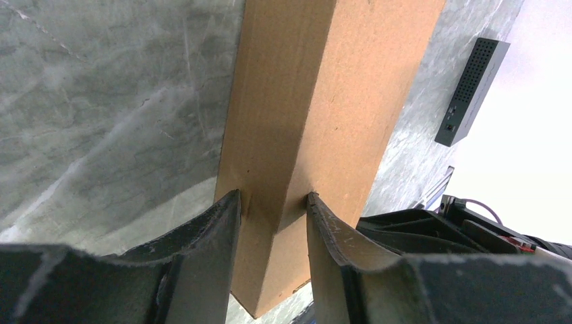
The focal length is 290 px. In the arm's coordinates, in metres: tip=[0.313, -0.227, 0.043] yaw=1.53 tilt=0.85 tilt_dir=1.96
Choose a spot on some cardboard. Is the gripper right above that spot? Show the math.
Cardboard: at (328, 59)
Spot straight below the gripper: (273, 197)
Error right in the image ≈ 0.014 m
Error up in the image ≈ 0.070 m
Image right, in the arm's axes = (cos(yaw), sin(yaw)) = (cos(1.53), sin(1.53)) = (0.041, 0.999)
Image up, in the arm's axes = (-sin(yaw), cos(yaw)) = (-0.999, 0.041)
Move = error right × image right + error up × image up = 0.014 × (0.041, 0.999) + 0.070 × (-0.999, 0.041) = (-0.069, 0.017) m
Target = tip + move = (0.313, -0.227) + (-0.069, 0.017) = (0.244, -0.210) m
Length of the move = √((-0.069)² + 0.017²) = 0.071 m
Lined up (within 0.02 m)? 0.071 ≥ 0.02, so no
